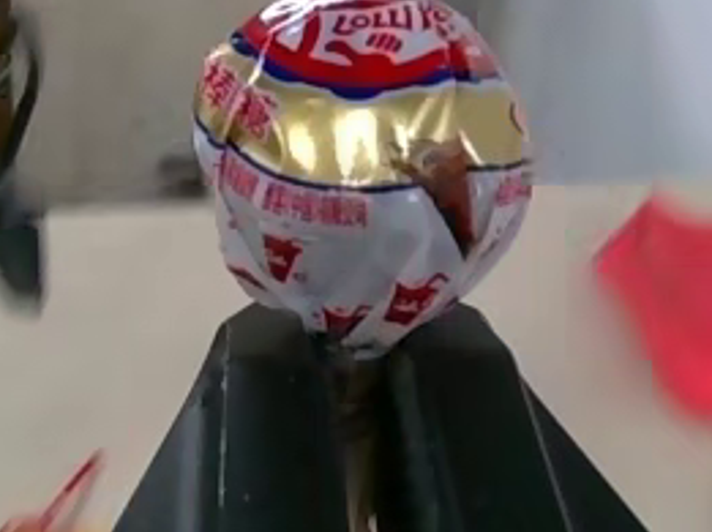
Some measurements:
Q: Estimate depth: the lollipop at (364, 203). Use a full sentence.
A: The range from the camera to the lollipop at (364, 203) is 7.5 centimeters.
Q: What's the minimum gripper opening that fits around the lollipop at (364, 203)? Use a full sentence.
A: From the image, the width of the lollipop at (364, 203) is estimated at 2.5 centimeters.
